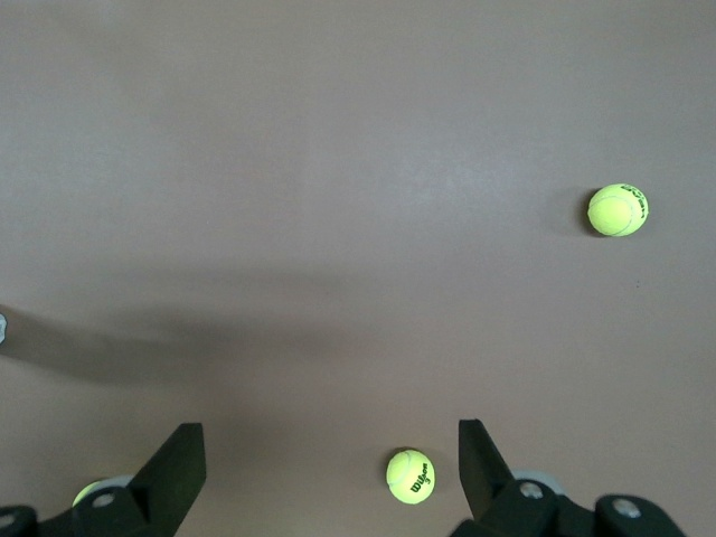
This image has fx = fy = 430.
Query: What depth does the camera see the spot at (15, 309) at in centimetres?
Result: 63.6 cm
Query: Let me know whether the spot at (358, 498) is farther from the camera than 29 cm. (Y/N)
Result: Y
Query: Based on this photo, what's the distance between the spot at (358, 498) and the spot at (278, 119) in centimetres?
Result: 56.6 cm
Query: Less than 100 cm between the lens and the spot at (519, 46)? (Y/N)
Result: Y
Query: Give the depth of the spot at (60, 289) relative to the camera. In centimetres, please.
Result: 62.9 cm
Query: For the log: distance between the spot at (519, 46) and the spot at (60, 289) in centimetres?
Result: 72.7 cm
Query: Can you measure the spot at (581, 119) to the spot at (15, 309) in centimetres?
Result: 84.9 cm
